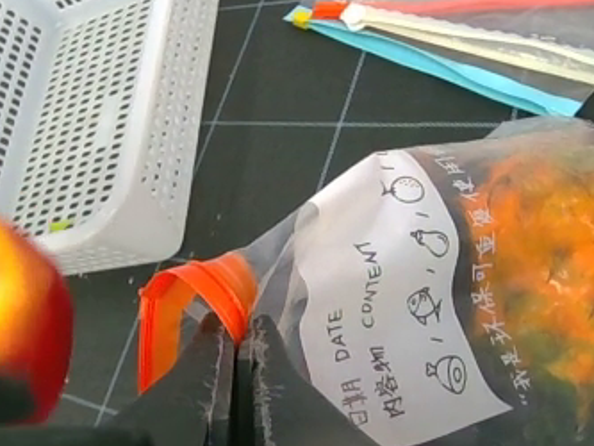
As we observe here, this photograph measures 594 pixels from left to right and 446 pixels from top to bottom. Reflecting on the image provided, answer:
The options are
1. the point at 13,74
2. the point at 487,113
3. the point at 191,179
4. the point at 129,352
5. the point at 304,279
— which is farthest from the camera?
the point at 13,74

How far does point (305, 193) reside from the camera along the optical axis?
17.53 inches

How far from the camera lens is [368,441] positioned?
0.277ft

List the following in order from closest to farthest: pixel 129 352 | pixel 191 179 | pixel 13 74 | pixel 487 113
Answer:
1. pixel 487 113
2. pixel 129 352
3. pixel 191 179
4. pixel 13 74

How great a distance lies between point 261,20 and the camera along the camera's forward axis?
1.770 ft

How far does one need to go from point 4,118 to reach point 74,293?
0.191 metres

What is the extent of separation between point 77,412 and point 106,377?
30mm

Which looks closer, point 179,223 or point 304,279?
point 304,279

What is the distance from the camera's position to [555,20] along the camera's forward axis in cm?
41.5

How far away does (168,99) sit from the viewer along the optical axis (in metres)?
0.442

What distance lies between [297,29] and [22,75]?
26.6cm

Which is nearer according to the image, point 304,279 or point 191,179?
point 304,279

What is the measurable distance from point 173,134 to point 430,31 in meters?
0.174

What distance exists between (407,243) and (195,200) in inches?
13.06

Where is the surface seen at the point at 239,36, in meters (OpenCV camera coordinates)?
(-0.045, -0.143, 0.543)

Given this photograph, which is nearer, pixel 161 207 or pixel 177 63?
pixel 161 207

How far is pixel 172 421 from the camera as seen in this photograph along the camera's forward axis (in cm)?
8.6

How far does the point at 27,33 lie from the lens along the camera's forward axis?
631 mm

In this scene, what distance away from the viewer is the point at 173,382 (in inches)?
3.97

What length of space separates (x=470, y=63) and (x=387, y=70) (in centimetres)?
5.5

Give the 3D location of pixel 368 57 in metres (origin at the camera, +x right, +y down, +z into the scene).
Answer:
(0.047, -0.110, 0.474)

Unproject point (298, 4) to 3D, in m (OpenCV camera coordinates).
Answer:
(0.001, -0.162, 0.527)

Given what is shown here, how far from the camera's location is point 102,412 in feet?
1.436
